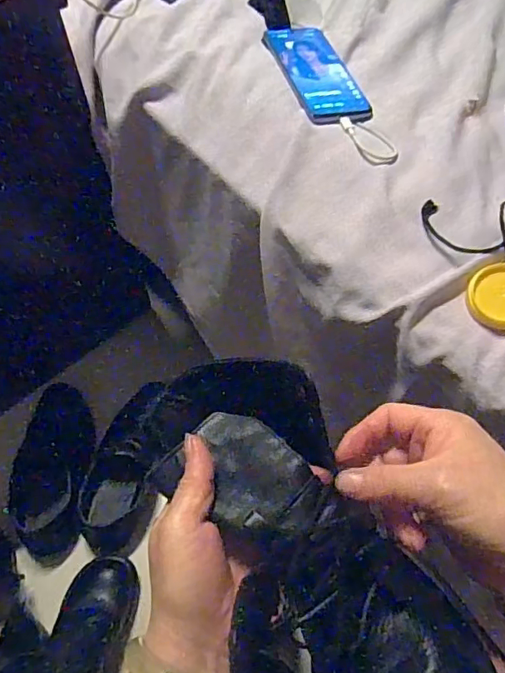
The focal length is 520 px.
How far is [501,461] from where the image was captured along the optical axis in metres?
0.26

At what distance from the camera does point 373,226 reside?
1.631ft

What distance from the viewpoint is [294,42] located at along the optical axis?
0.61m

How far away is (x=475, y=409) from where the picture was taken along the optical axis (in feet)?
1.44

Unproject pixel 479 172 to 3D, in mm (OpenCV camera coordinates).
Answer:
(222, -159, 513)

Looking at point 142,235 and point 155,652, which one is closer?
point 155,652

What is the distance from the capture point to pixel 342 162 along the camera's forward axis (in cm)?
52.1

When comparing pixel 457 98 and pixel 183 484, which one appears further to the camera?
pixel 457 98

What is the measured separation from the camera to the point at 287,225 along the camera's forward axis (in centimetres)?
51.5

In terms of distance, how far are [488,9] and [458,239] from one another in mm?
387

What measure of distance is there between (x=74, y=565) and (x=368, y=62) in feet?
2.55

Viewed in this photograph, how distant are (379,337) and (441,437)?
8.78 inches

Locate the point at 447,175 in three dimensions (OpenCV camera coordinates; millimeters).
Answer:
(188, -156, 509)

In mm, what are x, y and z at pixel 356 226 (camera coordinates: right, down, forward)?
(99, -105, 500)

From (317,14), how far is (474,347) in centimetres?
45.5

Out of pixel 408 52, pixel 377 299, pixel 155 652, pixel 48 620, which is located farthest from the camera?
pixel 48 620

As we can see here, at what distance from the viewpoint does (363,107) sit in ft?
1.83

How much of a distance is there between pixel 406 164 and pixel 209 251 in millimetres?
259

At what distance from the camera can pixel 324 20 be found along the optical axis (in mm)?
645

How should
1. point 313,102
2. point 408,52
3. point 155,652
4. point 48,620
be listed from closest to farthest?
point 155,652 < point 313,102 < point 408,52 < point 48,620

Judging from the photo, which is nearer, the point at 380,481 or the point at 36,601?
the point at 380,481

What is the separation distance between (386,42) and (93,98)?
355 millimetres

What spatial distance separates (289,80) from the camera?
568mm
